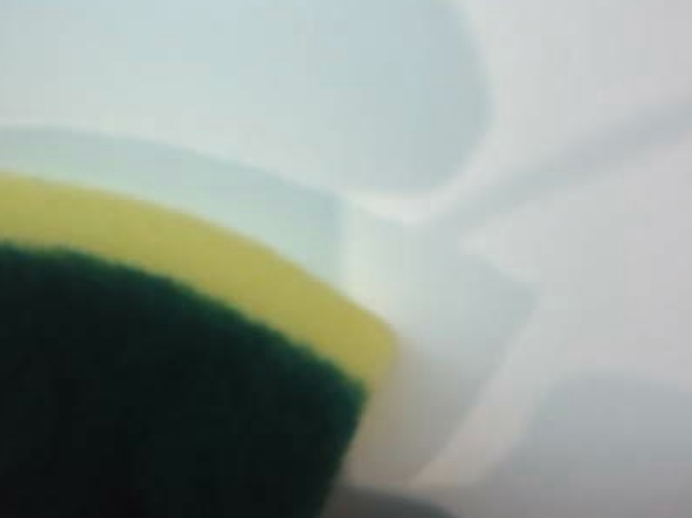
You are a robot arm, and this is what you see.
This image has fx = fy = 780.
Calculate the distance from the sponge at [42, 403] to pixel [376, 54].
approx. 53 millimetres
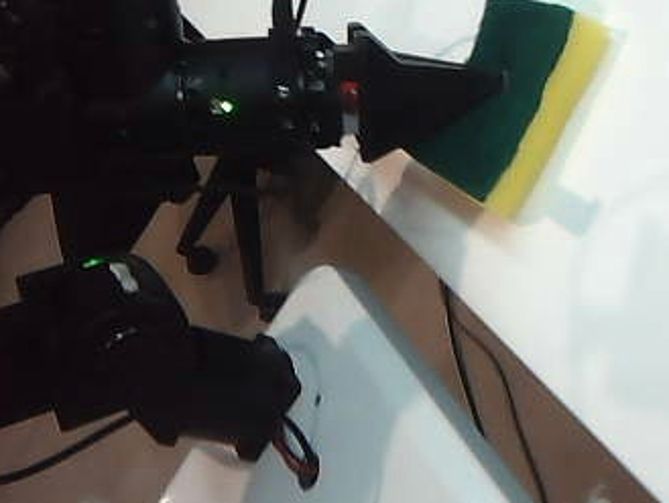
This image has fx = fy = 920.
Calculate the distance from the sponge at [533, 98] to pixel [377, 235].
approx. 1398 millimetres
